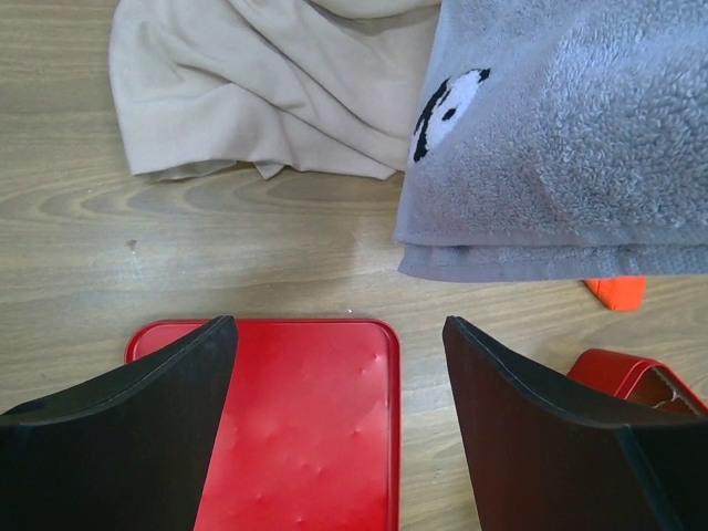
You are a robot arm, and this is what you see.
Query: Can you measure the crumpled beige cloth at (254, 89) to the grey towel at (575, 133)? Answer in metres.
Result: 0.236
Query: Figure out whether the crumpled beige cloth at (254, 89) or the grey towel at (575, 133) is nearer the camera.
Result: grey towel
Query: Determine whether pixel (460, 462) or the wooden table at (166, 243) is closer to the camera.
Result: wooden table at (166, 243)
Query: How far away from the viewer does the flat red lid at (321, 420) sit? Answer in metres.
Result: 0.312
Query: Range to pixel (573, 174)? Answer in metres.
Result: 0.101
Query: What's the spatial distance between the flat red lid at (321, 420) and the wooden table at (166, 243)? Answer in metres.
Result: 0.164
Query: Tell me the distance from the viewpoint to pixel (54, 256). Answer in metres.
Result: 0.274
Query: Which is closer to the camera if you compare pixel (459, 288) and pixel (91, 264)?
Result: pixel (91, 264)
